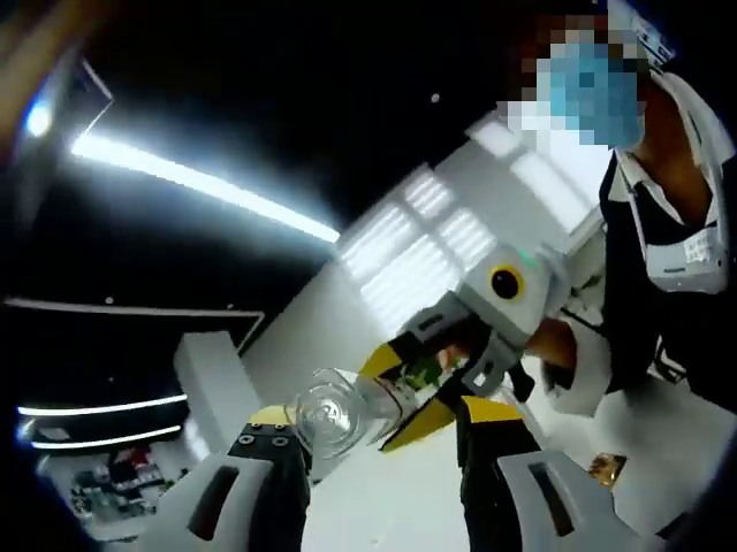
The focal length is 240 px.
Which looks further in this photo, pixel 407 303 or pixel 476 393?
pixel 407 303

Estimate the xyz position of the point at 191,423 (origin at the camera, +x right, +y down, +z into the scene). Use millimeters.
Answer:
(-3635, 2561, 3135)

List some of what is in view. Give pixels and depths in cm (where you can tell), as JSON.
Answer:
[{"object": "person", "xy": [668, 230]}, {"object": "white table", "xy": [380, 500], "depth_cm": 48.0}, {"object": "clear bottle", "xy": [334, 416]}]

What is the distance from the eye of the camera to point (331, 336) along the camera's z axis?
9.823ft

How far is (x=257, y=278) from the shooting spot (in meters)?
2.622

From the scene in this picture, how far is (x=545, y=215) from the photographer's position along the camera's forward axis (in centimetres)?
218.7

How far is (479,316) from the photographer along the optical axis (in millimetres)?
200

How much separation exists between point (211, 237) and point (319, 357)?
6.467ft

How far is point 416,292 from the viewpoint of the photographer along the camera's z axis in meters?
2.687

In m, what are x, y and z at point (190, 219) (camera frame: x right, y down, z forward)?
(-1.539, -0.589, 1.481)

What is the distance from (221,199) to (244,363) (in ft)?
10.283

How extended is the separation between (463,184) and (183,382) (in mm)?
4168

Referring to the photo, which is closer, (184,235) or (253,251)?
(184,235)

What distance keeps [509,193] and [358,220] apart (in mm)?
1879

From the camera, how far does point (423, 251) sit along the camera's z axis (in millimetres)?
2695

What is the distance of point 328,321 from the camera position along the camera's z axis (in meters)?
3.024

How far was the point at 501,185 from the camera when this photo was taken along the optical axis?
7.828 feet

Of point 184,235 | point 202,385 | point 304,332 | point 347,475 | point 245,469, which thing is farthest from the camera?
point 304,332
